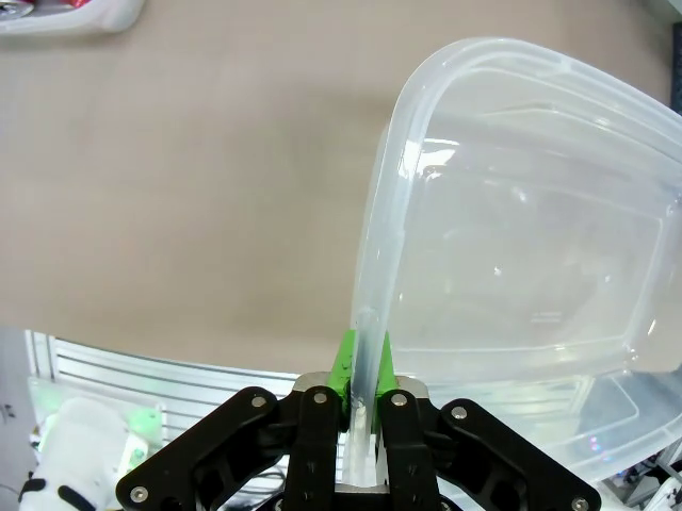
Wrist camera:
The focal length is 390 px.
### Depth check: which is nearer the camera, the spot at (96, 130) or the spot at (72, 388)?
That would be the spot at (96, 130).

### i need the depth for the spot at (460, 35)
About 306 mm from the camera.

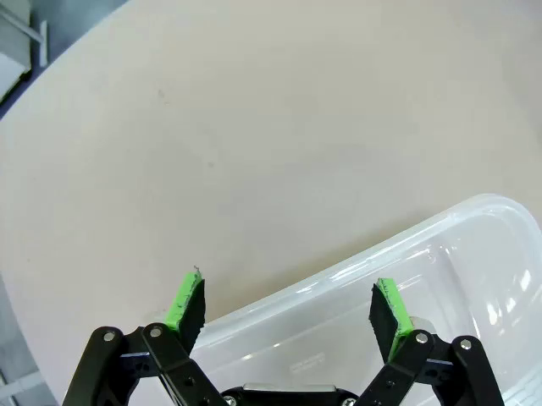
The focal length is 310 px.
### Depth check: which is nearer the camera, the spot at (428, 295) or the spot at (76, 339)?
That would be the spot at (428, 295).

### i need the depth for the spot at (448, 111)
About 230 mm from the camera.

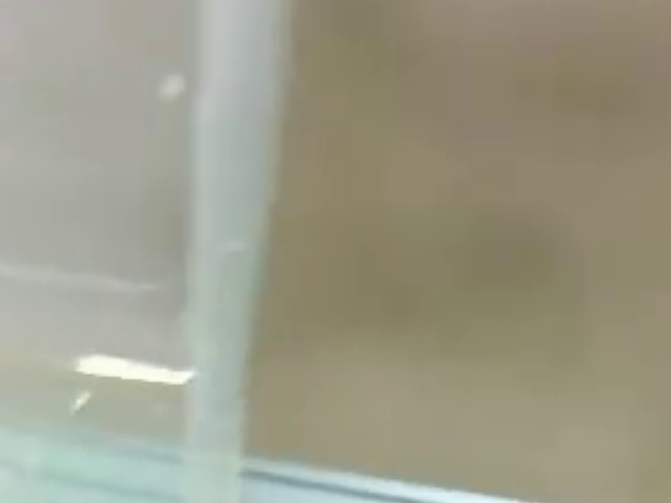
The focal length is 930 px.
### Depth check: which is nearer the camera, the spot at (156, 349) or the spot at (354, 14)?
That would be the spot at (354, 14).

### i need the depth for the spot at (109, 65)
About 238 mm from the camera.

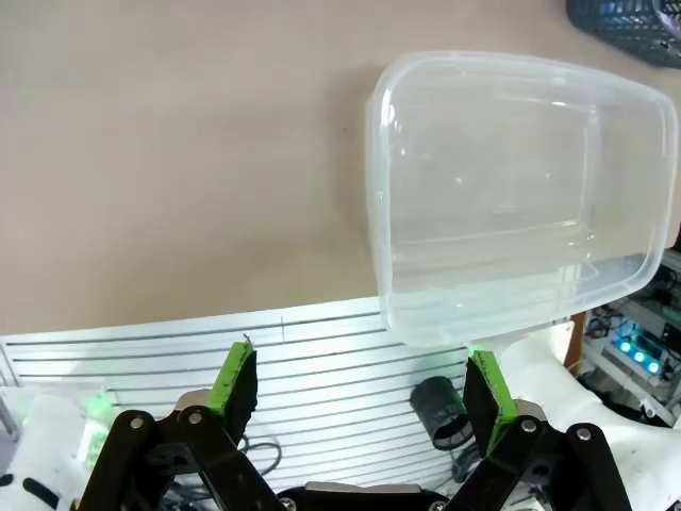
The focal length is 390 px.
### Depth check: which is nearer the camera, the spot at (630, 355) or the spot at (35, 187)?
That would be the spot at (35, 187).

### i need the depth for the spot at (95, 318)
About 320 mm from the camera.

